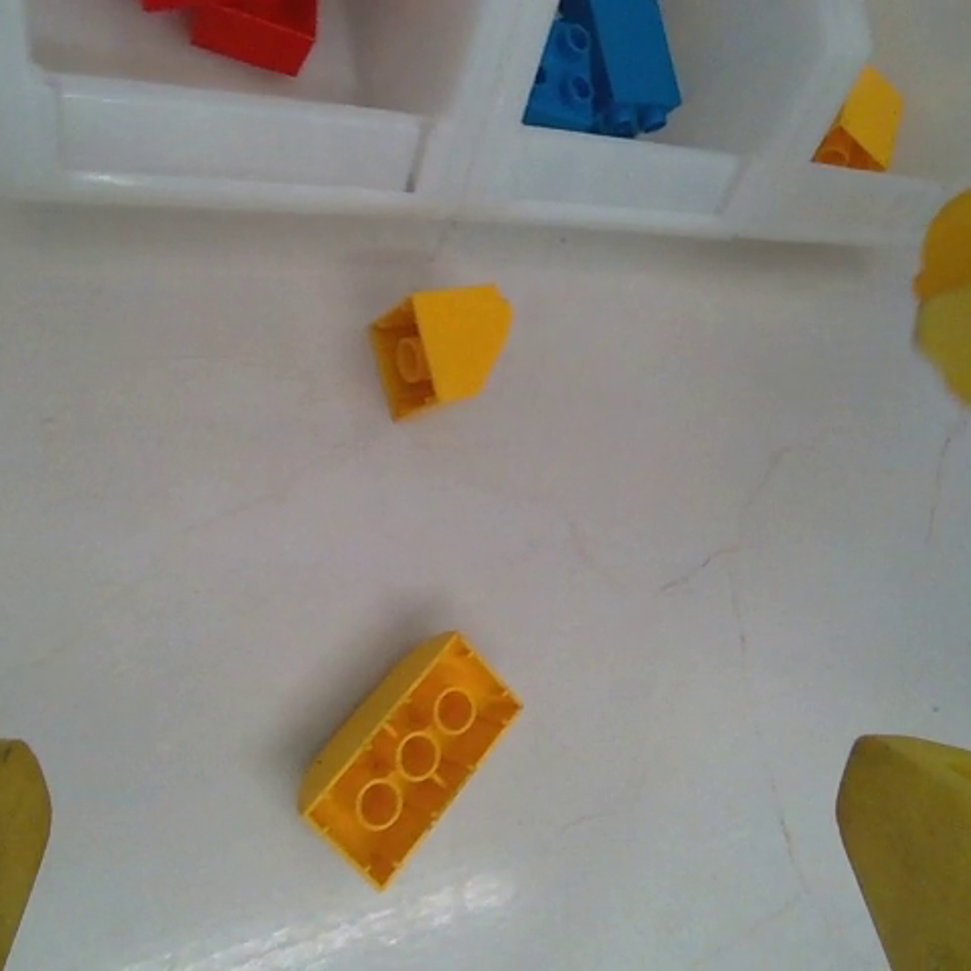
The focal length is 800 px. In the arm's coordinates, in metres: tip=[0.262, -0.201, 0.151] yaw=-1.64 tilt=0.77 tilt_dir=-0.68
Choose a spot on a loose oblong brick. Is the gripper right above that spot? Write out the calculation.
Loose oblong brick: at (411, 759)
Going straight down, the gripper lands at: (196, 690)
Offset right in the image ≈ 0.055 m
Offset up in the image ≈ -0.020 m
Image right, in the arm's axes = (cos(yaw), sin(yaw)) = (cos(-1.64), sin(-1.64)) = (-0.069, -0.998)
Image up, in the arm's axes = (-sin(yaw), cos(yaw)) = (0.998, -0.069)
Move = offset right × image right + offset up × image up = 0.055 × (-0.069, -0.998) + (-0.020) × (0.998, -0.069) = (-0.024, -0.054) m
New position = tip + move = (0.262, -0.201) + (-0.024, -0.054) = (0.238, -0.255) m
Length of the move = √((-0.024)² + (-0.054)²) = 0.059 m
Lined up (within 0.02 m)? 0.059 ≥ 0.02, so no
